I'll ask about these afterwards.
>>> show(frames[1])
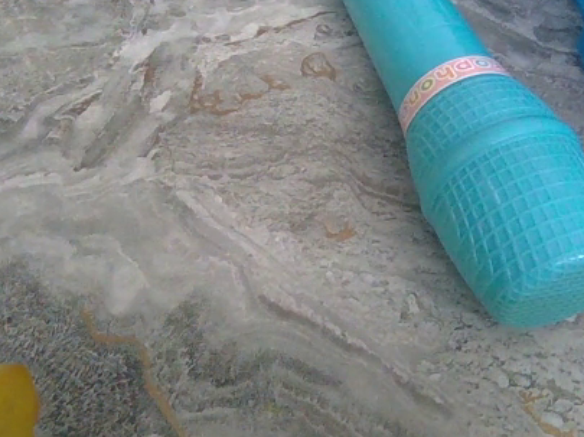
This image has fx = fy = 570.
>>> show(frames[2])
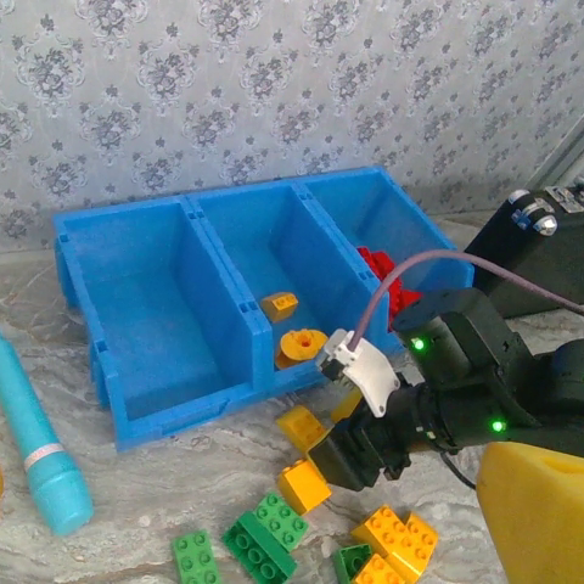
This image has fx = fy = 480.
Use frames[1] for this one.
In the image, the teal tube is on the right.
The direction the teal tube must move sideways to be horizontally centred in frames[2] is right.
